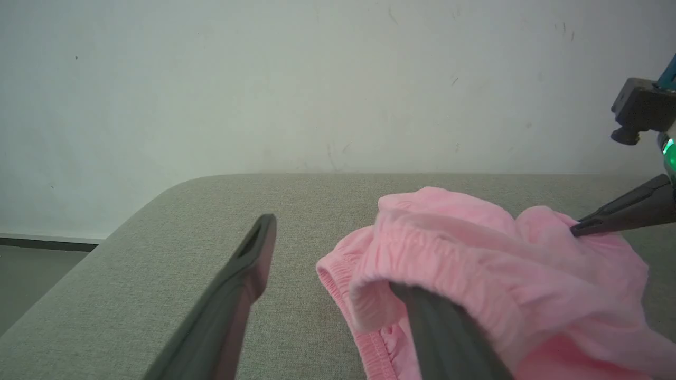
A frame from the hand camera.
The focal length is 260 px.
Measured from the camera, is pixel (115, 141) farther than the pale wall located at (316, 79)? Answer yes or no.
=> Yes.
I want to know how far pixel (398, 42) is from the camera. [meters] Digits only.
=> 0.433
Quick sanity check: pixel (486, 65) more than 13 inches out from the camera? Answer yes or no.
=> Yes.
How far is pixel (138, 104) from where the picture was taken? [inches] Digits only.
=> 21.1
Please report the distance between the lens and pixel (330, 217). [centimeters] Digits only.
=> 32.4
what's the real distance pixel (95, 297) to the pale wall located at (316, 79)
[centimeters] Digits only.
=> 44.2
